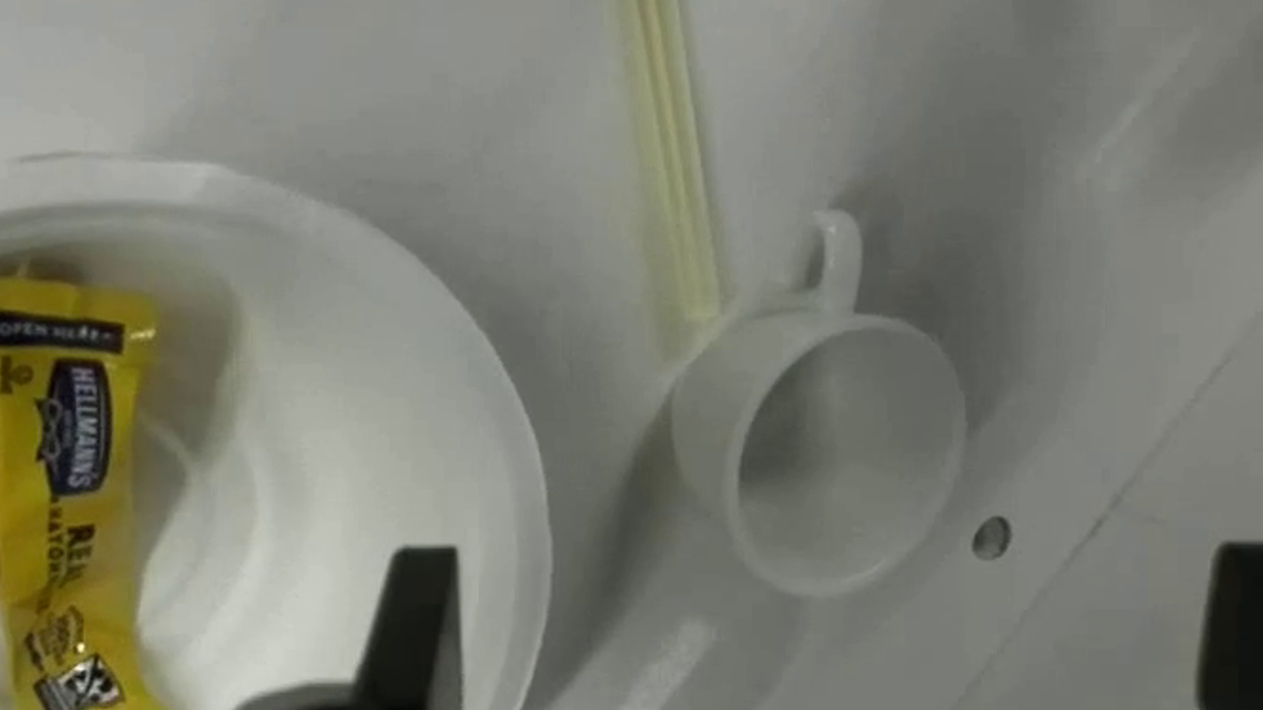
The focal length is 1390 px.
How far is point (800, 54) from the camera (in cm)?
31.4
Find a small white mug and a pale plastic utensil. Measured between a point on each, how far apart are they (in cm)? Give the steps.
Small white mug: pixel (827, 452), depth ~ 32.2 cm
Pale plastic utensil: pixel (667, 84), depth ~ 30.0 cm
Gap across the image ~ 8.9 cm
Depth gap = 32.2 - 30.0 = 2.2 cm
Distance = sqrt(gap across the image**2 + depth gap**2) = sqrt(8.9**2 + 2.2**2) = 9.2 cm
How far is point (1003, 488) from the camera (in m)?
0.383
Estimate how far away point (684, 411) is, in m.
0.313
